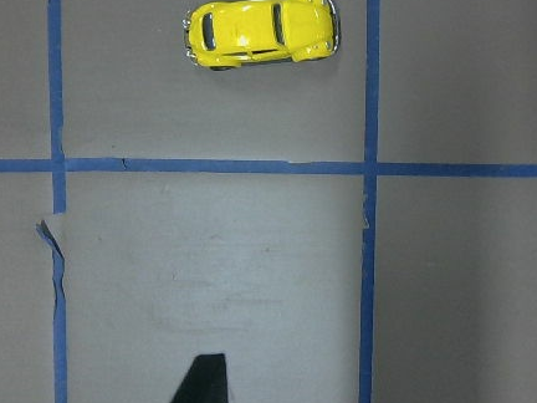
Q1. Where do I need to move, side to side and up and down, to be pointing at the car? Round it. Use a full sentence.
A1. For a straight-on approach to the car, shift the end effector 0.08 m left and 0.12 m up.

Q2. Along the direction of approach, how far does the car lie ahead of the tips? Round it. Use a full sentence.
A2. The fingertips would come level with the car after a forward move of 0.26 m.

